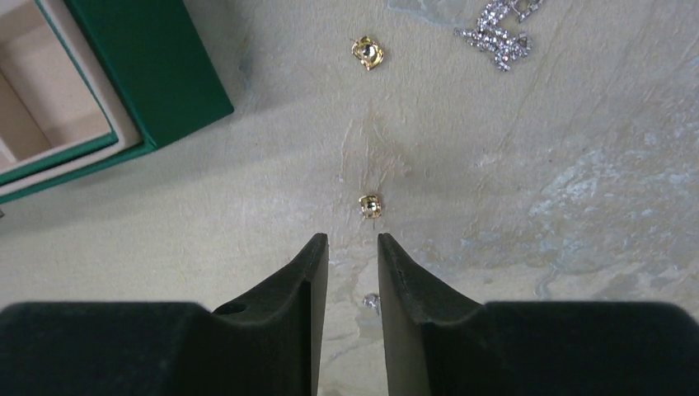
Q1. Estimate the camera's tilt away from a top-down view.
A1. Approx. 26 deg.

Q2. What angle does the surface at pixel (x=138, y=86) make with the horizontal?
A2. Approx. 88 deg.

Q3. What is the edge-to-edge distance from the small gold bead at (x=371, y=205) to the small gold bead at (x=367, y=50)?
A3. Approx. 5.8 cm.

